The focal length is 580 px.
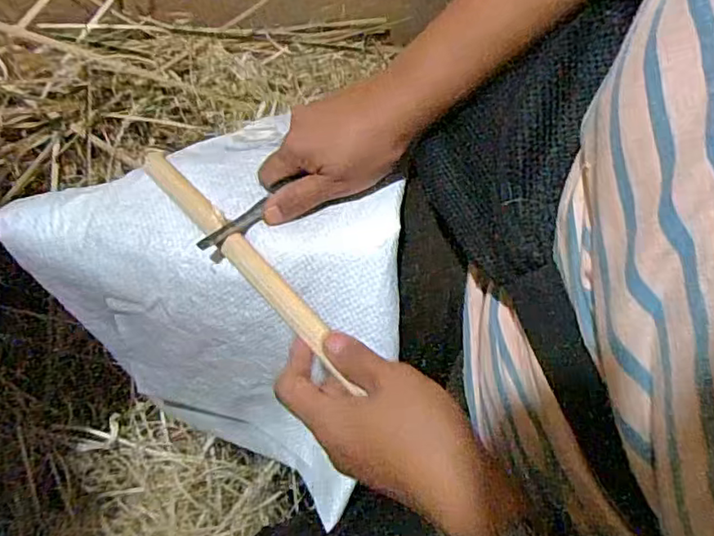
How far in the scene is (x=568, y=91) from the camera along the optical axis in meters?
0.327

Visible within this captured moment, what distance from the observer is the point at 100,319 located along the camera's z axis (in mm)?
481

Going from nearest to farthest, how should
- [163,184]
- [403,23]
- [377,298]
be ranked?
1. [377,298]
2. [163,184]
3. [403,23]

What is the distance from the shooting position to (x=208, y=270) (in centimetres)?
40.6

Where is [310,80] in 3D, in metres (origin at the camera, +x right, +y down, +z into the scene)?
(-0.056, -0.228, 0.701)

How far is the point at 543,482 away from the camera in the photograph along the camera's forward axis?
0.285 m

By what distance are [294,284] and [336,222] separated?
5.1 centimetres

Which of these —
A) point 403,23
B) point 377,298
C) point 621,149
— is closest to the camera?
point 621,149

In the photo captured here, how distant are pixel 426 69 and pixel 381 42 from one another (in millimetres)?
524

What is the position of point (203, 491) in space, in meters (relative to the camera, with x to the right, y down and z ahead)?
(-0.157, 0.230, 0.593)

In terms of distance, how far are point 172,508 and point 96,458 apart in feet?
0.298

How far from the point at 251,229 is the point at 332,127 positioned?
8.9 cm

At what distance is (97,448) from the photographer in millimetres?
572

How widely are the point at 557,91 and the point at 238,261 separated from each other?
22.3 cm

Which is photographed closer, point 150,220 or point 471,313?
point 471,313

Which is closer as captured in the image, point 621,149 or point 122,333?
point 621,149

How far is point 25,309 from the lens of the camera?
58.0cm

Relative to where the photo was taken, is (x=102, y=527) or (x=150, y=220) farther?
(x=102, y=527)

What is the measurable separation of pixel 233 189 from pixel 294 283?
0.284ft

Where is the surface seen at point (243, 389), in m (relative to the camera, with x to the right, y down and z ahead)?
(-0.093, 0.100, 0.476)

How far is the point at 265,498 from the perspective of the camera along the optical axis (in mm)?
599

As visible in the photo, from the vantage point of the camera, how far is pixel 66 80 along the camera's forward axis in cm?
57.4

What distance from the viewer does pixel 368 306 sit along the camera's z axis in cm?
38.7
